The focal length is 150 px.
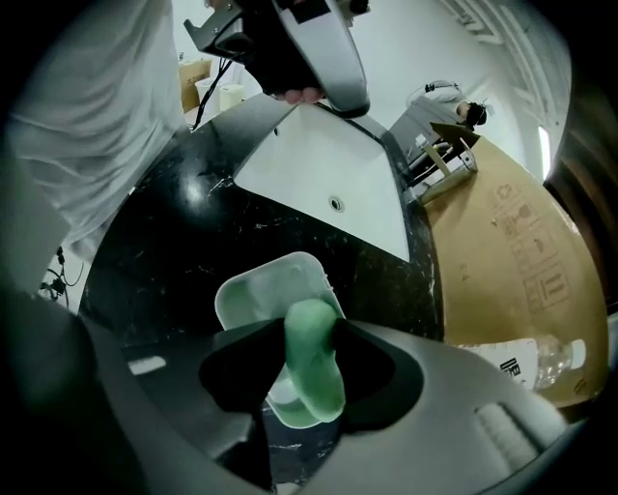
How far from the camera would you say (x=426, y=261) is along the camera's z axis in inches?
9.37

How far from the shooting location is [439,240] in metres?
0.274

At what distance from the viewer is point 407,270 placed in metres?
0.199

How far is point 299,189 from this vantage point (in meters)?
0.172

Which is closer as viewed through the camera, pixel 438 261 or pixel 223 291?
pixel 223 291

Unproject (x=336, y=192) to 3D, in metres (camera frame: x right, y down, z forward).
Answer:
(0.041, -0.079, 0.203)

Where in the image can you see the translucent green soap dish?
(258, 287)

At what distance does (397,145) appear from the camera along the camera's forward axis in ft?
1.564

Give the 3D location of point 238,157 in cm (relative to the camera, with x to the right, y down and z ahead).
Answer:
(-8.2, -10.7, 14.7)

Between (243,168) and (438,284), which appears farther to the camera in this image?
(438,284)

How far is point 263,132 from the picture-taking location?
17.9 cm

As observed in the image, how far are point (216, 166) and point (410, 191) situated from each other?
42.2cm

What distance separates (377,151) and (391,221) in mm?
272

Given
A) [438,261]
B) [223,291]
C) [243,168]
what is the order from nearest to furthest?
[223,291]
[243,168]
[438,261]

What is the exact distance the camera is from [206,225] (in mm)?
109

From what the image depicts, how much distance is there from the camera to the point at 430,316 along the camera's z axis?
190 millimetres

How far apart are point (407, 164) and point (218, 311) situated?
0.634 m

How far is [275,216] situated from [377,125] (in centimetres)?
69.7
